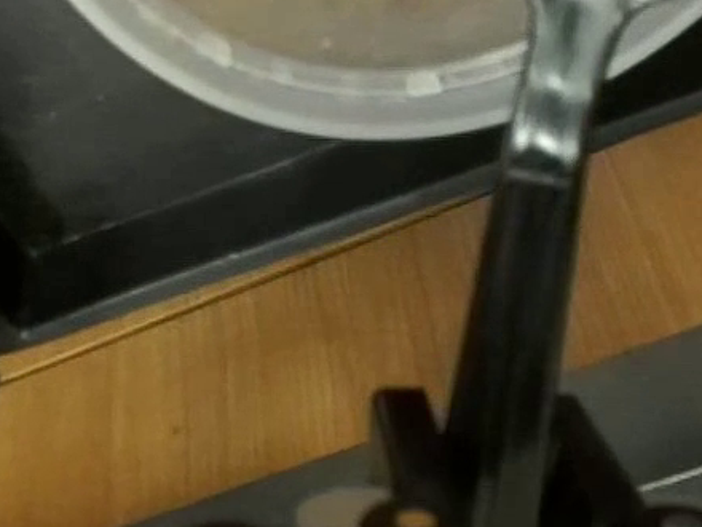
Q: What distance separates pixel x=556, y=451 from the camera?
A: 0.160m
Q: I'd like the distance from the camera to pixel x=24, y=13.
A: 0.213m
Q: Which is nearer to the camera, would you say: pixel x=214, y=390 or pixel x=219, y=233?
A: Pixel x=219, y=233
Q: Check whether pixel x=158, y=107 lies at a greater depth than pixel x=334, y=90. Yes or no?
A: Yes
Q: Pixel x=556, y=451 to pixel x=219, y=233, how far?
A: 0.095m
